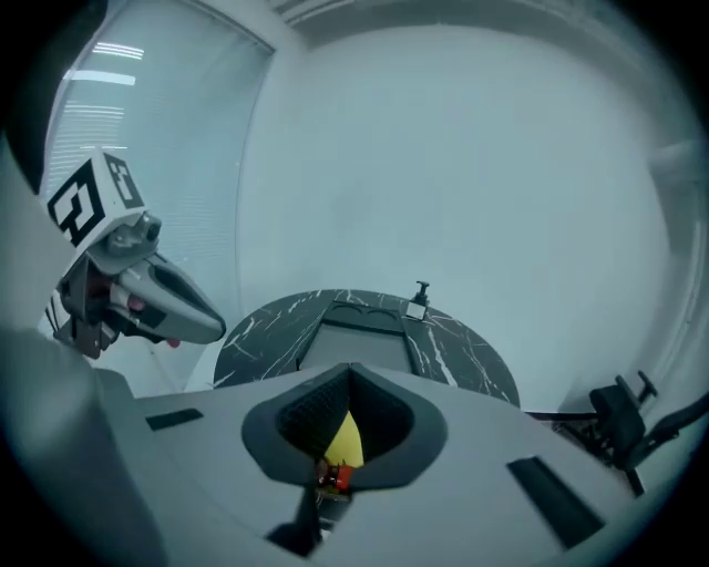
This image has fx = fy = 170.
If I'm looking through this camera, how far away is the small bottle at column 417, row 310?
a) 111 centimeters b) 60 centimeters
b
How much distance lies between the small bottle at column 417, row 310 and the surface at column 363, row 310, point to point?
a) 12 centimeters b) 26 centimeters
b
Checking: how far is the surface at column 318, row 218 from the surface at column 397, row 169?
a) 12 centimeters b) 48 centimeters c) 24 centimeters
b
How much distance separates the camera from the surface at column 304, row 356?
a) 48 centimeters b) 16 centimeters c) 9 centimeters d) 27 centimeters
d
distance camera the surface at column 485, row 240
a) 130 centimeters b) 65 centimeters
b
